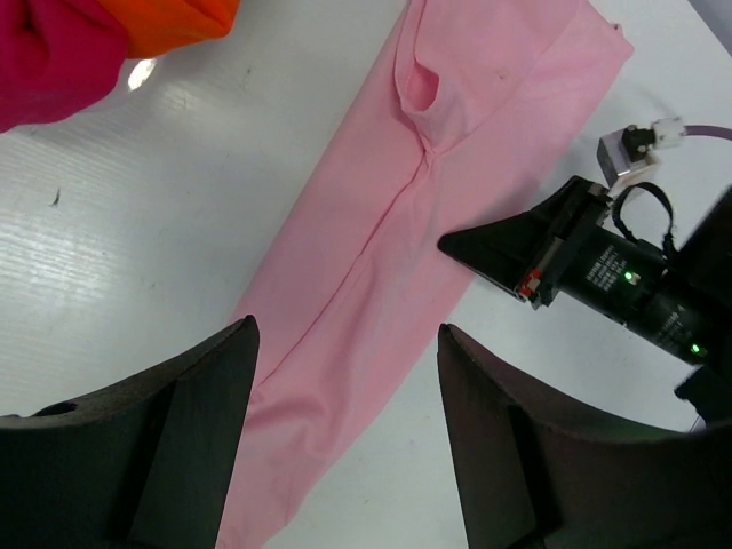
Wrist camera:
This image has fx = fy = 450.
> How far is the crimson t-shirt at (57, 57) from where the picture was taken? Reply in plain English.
Estimated at 0.153 metres.
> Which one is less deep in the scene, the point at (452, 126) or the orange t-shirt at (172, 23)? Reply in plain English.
The orange t-shirt at (172, 23) is closest.
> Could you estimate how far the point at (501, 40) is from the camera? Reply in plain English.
The depth is 0.366 metres.
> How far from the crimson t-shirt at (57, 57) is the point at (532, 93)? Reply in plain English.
Estimated: 0.362 metres.
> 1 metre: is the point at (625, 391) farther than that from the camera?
nope
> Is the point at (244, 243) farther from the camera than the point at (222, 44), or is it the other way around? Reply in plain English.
I'd go with the point at (244, 243).
